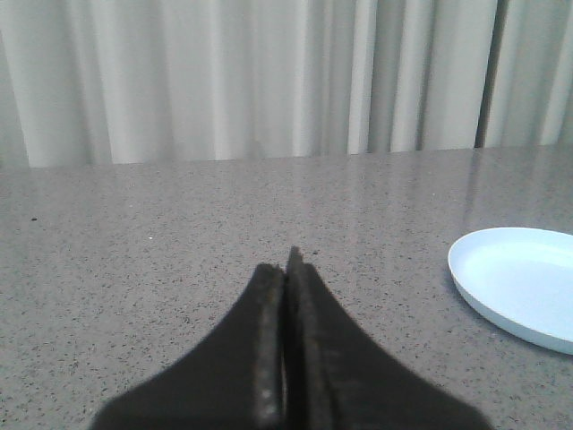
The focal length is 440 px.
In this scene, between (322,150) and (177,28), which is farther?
(322,150)

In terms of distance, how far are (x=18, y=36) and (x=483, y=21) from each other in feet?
2.410

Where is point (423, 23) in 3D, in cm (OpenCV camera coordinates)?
(22.6, -28.3, 73.0)

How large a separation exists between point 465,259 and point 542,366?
0.132 meters

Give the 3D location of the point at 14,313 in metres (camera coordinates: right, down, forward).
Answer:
(-0.235, 0.102, 0.381)

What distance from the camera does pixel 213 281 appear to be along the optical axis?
0.421m

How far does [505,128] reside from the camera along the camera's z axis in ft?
2.737

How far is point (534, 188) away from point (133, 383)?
22.77 inches

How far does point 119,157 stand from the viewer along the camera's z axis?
29.52 inches

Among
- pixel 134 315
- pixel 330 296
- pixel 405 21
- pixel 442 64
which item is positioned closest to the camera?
pixel 330 296

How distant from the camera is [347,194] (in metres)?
0.617

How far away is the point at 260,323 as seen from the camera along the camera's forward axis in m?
0.085

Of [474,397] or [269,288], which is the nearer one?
[269,288]

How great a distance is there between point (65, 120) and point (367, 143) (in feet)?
1.701

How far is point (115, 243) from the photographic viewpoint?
49.3 cm

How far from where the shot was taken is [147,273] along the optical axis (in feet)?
1.434

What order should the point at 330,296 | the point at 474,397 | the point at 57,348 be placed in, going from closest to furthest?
the point at 330,296
the point at 474,397
the point at 57,348

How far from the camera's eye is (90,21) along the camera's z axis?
0.670 metres

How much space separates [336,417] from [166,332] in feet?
1.063

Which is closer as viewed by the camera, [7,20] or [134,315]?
[134,315]

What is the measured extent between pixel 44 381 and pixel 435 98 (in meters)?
0.730

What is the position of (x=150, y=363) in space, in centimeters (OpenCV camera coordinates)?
(-10.0, 12.4, 32.6)

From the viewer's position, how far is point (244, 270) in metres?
0.440
